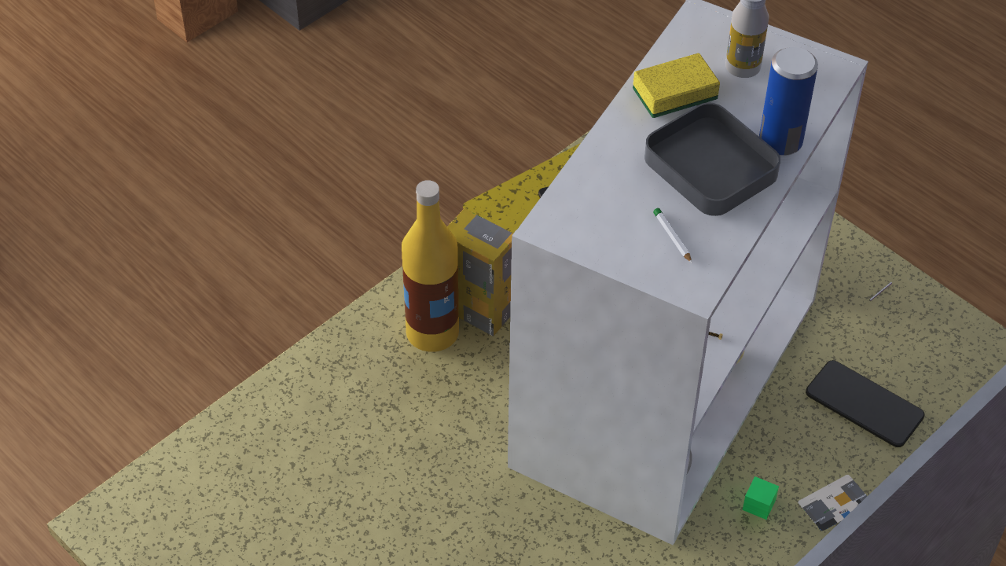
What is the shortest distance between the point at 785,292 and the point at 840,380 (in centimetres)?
16.8

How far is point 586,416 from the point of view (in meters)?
2.269

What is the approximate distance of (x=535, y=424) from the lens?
2.344 meters

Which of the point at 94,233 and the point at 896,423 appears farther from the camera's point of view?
the point at 94,233

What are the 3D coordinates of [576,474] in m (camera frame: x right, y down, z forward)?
(0.096, 0.251, 2.378)

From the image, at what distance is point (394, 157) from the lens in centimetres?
372.5

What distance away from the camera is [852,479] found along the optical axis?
8.024 ft

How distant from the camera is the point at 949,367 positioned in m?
2.569

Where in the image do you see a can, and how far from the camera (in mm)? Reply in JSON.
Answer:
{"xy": [788, 99], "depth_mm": 2095}

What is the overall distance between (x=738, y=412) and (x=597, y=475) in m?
0.261

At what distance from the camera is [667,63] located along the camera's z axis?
222.9 centimetres

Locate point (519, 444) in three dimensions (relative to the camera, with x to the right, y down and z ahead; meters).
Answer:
(0.022, 0.213, 2.397)

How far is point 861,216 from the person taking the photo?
3633 millimetres

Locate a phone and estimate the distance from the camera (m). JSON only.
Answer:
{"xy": [865, 403], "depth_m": 2.517}

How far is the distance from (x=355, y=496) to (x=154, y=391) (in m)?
1.026

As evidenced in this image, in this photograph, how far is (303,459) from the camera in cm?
246.0

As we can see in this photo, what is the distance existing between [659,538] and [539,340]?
357 mm

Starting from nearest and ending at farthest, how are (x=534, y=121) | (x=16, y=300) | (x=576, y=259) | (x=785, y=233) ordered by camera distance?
(x=576, y=259)
(x=785, y=233)
(x=16, y=300)
(x=534, y=121)

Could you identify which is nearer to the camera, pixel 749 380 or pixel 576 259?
pixel 576 259
